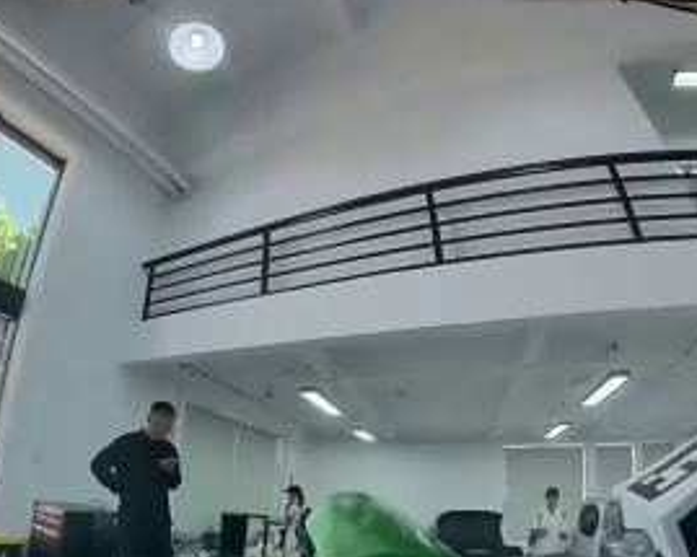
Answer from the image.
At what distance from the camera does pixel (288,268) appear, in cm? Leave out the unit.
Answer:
352.5
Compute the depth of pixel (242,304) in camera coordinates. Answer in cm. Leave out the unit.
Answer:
328.0
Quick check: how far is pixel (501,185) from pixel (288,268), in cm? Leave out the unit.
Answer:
182.9
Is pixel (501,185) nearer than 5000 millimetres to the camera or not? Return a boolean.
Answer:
True
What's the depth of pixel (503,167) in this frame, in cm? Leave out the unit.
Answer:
341.4
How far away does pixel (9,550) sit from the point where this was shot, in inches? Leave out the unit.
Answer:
58.4
